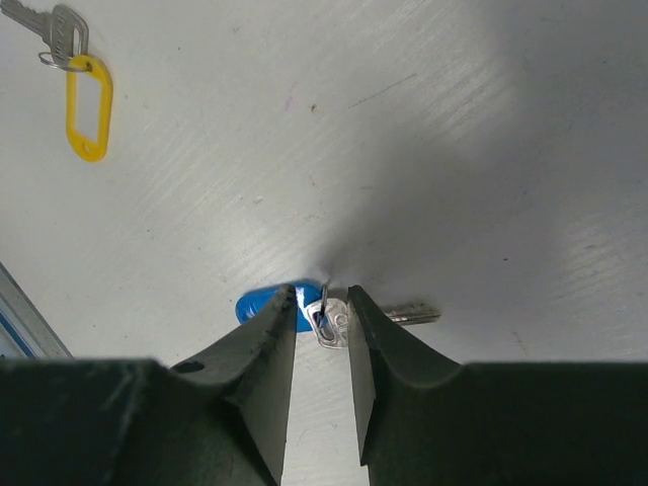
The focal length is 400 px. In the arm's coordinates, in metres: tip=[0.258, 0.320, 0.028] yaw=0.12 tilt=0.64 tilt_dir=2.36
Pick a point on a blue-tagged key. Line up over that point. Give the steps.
Blue-tagged key: pixel (307, 291)
Where the gripper would land: (331, 282)
Error right in the image ≈ -0.010 m
Error up in the image ≈ -0.006 m
Image right, in the arm's axes = (cos(yaw), sin(yaw)) = (cos(0.12), sin(0.12)) = (0.993, 0.120)
Image up, in the arm's axes = (-sin(yaw), cos(yaw)) = (-0.120, 0.993)
Move = error right · image right + error up · image up = -0.010 · (0.993, 0.120) + (-0.006) · (-0.120, 0.993) = (-0.009, -0.007) m
New position = tip + move = (0.258, 0.320) + (-0.009, -0.007) = (0.249, 0.313) m
Length of the move = √((-0.009)² + (-0.007)²) = 0.011 m
Lined up to begin with (within 0.02 m)? 0.011 < 0.02, so yes
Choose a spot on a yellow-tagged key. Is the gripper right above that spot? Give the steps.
Yellow-tagged key: pixel (91, 86)
Where the gripper would land: (331, 282)
Error right in the image ≈ -0.114 m
Error up in the image ≈ 0.071 m
Image right, in the arm's axes = (cos(yaw), sin(yaw)) = (cos(0.12), sin(0.12)) = (0.993, 0.120)
Image up, in the arm's axes = (-sin(yaw), cos(yaw)) = (-0.120, 0.993)
Move = error right · image right + error up · image up = -0.114 · (0.993, 0.120) + 0.071 · (-0.120, 0.993) = (-0.122, 0.057) m
New position = tip + move = (0.258, 0.320) + (-0.122, 0.057) = (0.136, 0.377) m
Length of the move = √((-0.122)² + 0.057²) = 0.135 m
Lined up (within 0.02 m)? 0.135 ≥ 0.02, so no
